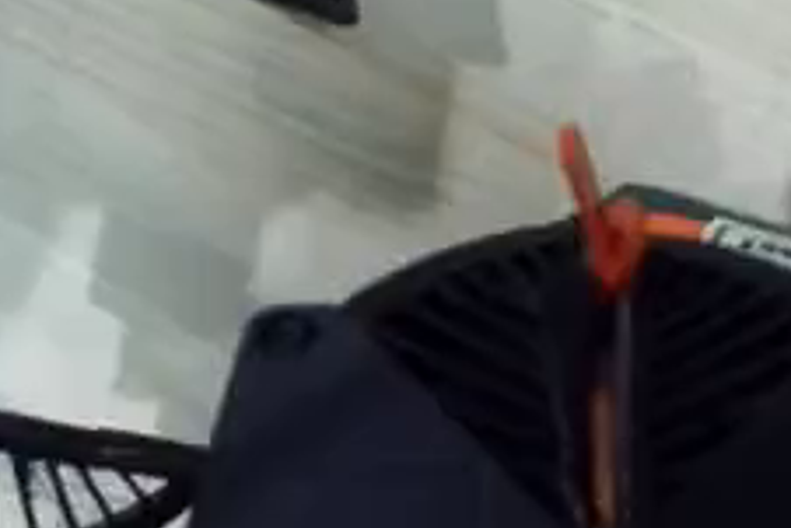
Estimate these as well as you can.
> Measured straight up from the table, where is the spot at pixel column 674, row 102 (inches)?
about 0.0 inches
